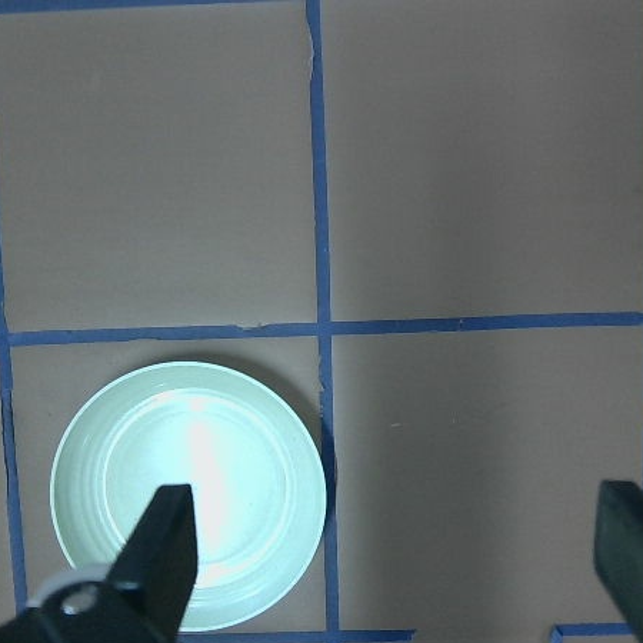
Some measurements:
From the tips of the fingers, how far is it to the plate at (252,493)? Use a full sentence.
Measured from the fingertips, the plate at (252,493) is 35.0 cm away.
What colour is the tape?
Blue.
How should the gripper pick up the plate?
Grip it gently by the rim.
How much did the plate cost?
Can't tell from the photo.
